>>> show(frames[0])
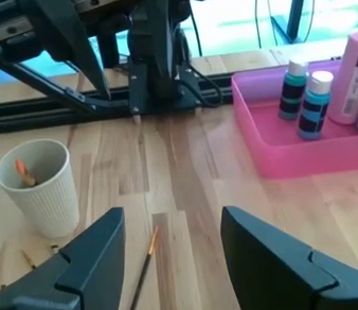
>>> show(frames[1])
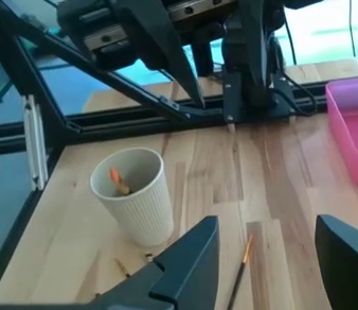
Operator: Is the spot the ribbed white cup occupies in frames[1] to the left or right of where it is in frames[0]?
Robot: right
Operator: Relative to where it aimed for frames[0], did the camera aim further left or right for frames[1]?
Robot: left
